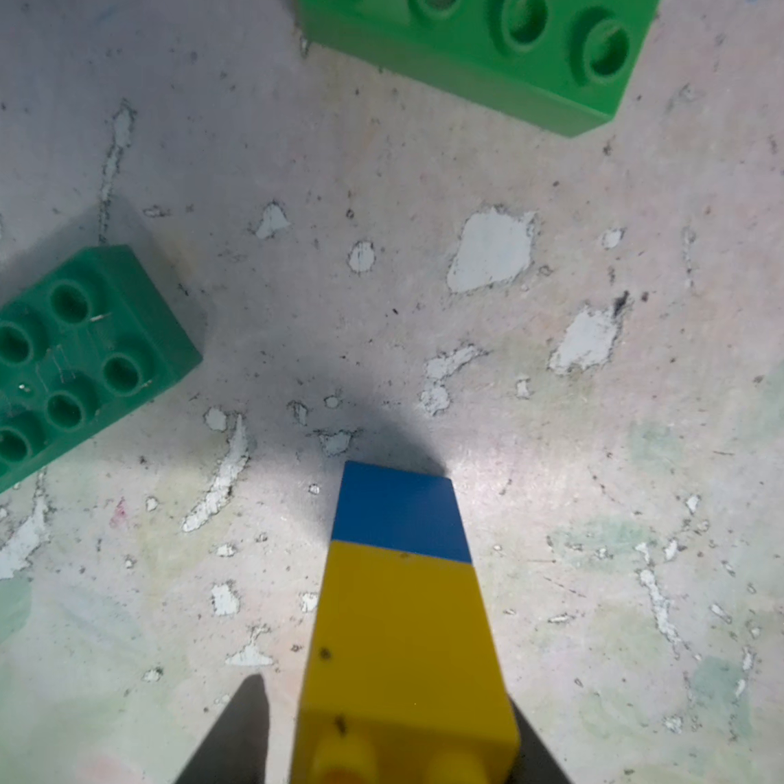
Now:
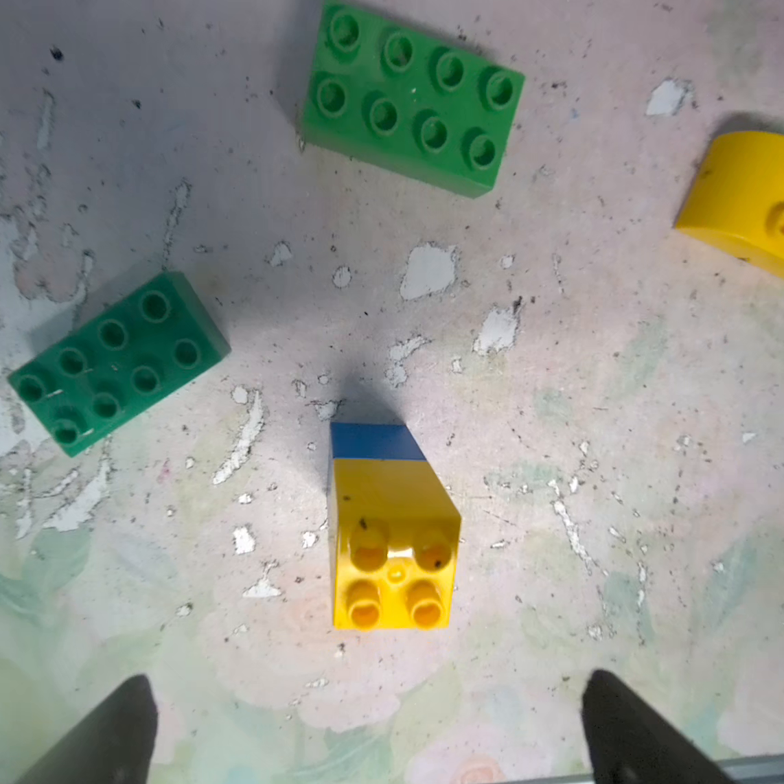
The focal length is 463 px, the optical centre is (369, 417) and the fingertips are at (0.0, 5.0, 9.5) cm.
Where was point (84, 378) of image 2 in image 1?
out of view
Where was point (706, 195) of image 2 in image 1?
out of view
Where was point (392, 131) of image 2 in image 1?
[452, 12]
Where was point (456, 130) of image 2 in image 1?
[563, 12]
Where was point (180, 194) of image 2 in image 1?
[120, 126]
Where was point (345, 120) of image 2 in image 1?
out of view
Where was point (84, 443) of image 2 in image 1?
out of view
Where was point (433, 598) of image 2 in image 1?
out of view
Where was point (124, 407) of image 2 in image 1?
[38, 447]
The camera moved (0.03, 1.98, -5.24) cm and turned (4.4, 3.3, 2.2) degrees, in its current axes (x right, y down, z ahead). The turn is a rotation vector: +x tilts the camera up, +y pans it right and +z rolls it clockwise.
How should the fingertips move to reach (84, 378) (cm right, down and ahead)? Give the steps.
Same point in image 1: out of view, so can't triangulate
Depth: about 15.3 cm
Right of the camera = (x - centre x) * depth / focal length = (84 - 369) * 15.3 / 463 = -9.4 cm
Down from the camera = (y - centre y) * depth / focal length = (378 - 417) * 15.3 / 463 = -1.3 cm
From the fingertips = (right, down, depth) - fingertips = (-9.4, -1.3, 15.3) - (0.0, 5.0, 9.5) = (-9.4, -6.3, 5.8) cm
Between the fingers? no
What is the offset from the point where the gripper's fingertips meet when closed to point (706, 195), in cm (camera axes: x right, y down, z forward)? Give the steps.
Same point in image 1: out of view, so can't triangulate
Depth: about 16.7 cm
Right of the camera: about 12.2 cm
Down from the camera: about -7.5 cm
From the fingertips = (right, down, depth) - fingertips = (12.2, -7.5, 16.7) - (0.0, 5.0, 9.5) = (12.2, -12.5, 7.2) cm
Between the fingers? no
